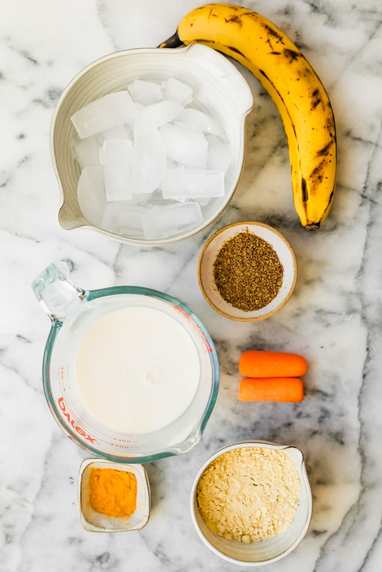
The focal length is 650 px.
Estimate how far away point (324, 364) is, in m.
0.484
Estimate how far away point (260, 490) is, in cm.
45.9
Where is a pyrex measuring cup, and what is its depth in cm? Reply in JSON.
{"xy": [63, 355], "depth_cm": 43.6}
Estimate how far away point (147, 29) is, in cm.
46.9
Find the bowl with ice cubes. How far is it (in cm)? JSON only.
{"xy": [150, 143], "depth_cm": 43.3}
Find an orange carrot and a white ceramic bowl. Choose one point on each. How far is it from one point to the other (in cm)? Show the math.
Orange carrot: pixel (271, 364), depth ≈ 47.0 cm
White ceramic bowl: pixel (157, 68), depth ≈ 43.7 cm
Gap across the image ≈ 22.1 cm
Depth gap = 47.0 − 43.7 = 3.3 cm
Distance = √(gap across the image² + depth gap²) = √(22.1² + 3.3²) = 22.3 cm
